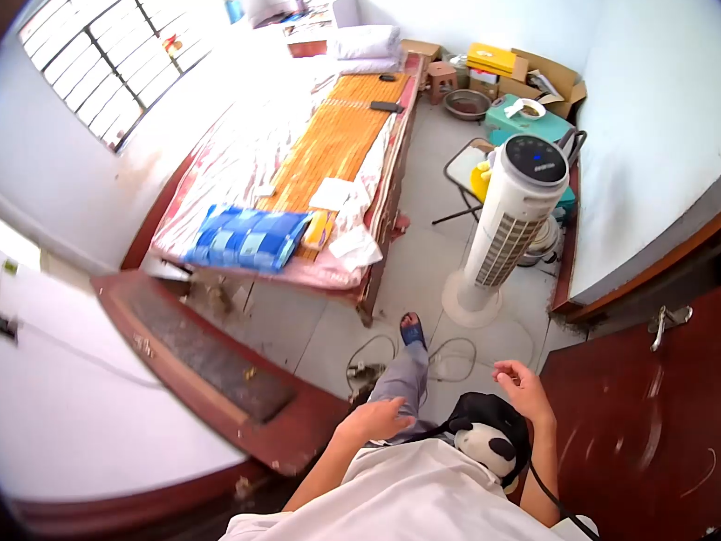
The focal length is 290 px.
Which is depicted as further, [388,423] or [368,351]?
[368,351]

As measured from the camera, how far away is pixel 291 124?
1.568 metres

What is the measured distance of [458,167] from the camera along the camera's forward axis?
120.9cm

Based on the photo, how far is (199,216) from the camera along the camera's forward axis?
1437mm

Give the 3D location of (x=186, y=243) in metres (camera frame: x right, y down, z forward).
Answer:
(-0.930, -0.142, 1.322)

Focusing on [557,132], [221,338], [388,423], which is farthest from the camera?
[557,132]

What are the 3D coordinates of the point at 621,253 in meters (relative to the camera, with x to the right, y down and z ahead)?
(0.991, -0.069, 0.755)

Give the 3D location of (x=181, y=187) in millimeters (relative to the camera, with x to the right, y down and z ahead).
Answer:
(-1238, -565, 1635)

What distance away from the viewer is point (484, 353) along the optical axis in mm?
1307

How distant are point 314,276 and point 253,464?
0.721 m

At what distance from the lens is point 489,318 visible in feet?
4.496

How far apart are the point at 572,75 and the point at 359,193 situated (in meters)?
2.177

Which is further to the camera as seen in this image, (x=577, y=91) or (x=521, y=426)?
(x=577, y=91)

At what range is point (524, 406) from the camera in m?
0.377

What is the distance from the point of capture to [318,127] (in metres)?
1.522

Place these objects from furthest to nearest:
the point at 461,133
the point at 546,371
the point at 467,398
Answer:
the point at 461,133
the point at 546,371
the point at 467,398

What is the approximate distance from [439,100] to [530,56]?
936mm

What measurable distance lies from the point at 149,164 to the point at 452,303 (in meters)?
2.569

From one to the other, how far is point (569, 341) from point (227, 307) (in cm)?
203.2

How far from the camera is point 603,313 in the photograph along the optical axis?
3.580 feet

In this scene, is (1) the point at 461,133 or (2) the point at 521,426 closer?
(2) the point at 521,426

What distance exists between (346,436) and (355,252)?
2.706ft

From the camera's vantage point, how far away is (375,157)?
1353 millimetres
